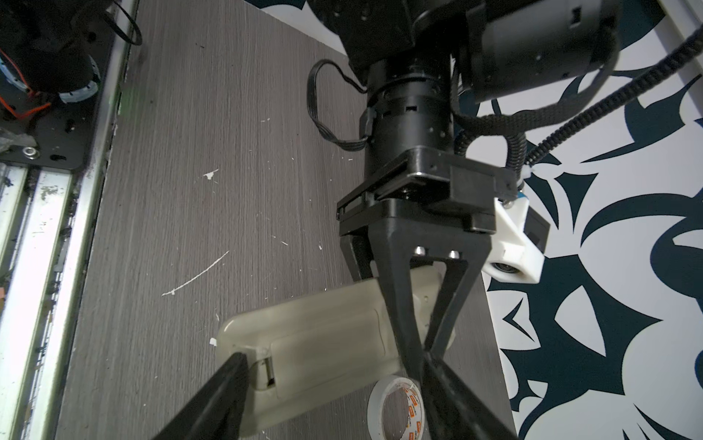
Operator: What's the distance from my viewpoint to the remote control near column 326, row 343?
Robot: The depth is 4.6 in.
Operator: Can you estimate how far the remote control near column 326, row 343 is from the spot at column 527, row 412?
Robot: About 26.7 in apart.
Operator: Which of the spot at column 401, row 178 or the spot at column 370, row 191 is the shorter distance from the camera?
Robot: I'd say the spot at column 401, row 178.
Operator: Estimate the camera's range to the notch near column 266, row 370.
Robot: Looks like 4.2 in.
